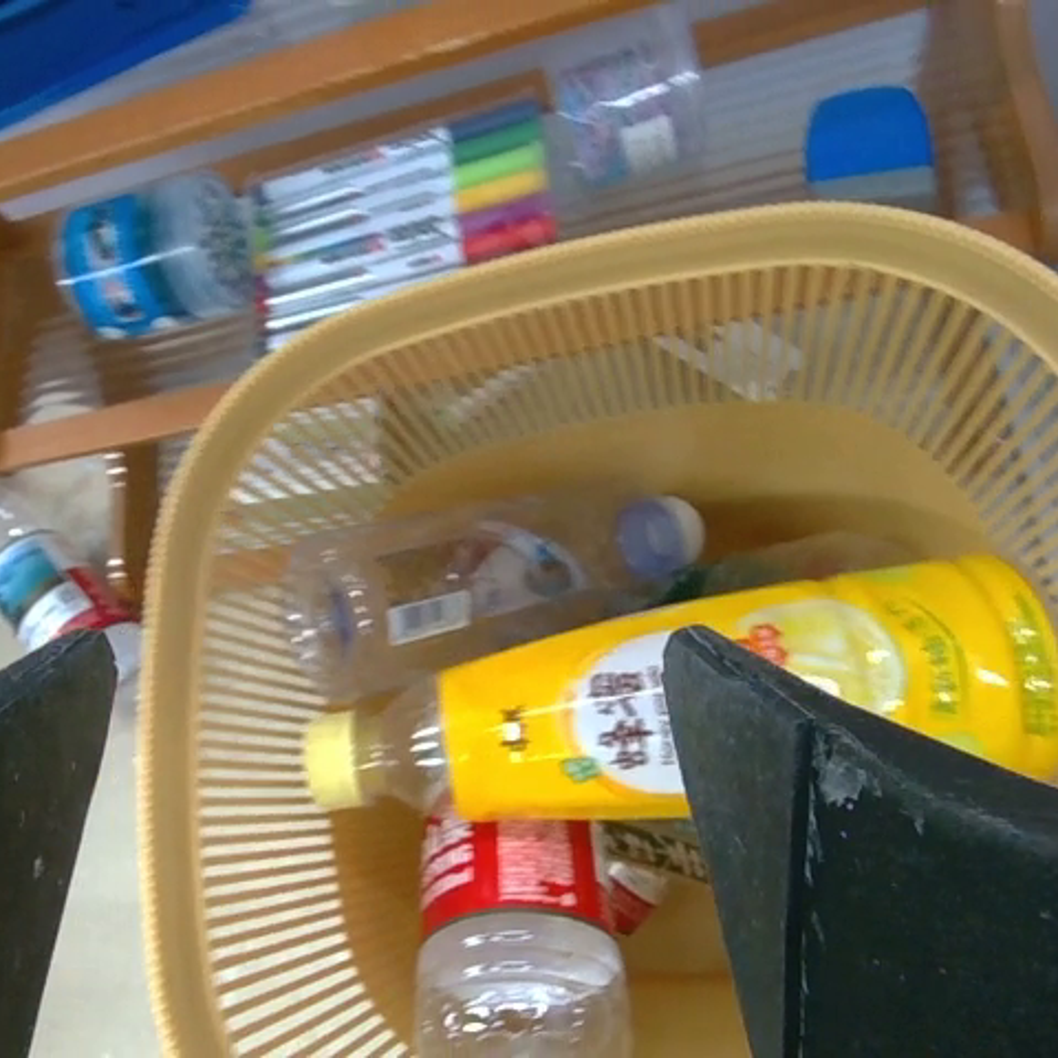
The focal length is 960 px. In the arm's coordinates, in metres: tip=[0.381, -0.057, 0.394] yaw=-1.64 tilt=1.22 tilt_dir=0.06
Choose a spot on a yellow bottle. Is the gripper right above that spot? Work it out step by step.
Yellow bottle: at (532, 728)
Going straight down, the gripper lands at: (552, 730)
Error right in the picture ≈ -0.006 m
Error up in the picture ≈ 0.002 m
Picture right, in the arm's axes = (cos(yaw), sin(yaw)) = (cos(-1.64), sin(-1.64)) = (-0.069, -0.998)
Picture up, in the arm's axes = (-sin(yaw), cos(yaw)) = (0.998, -0.069)
Move = error right × picture right + error up × picture up = -0.006 × (-0.069, -0.998) + 0.002 × (0.998, -0.069) = (0.002, 0.006) m
New position = tip + move = (0.381, -0.057) + (0.002, 0.006) = (0.383, -0.051) m
Distance to move = √(0.002² + 0.006²) = 0.006 m
Lined up (within 0.02 m)? 0.006 < 0.02, so yes
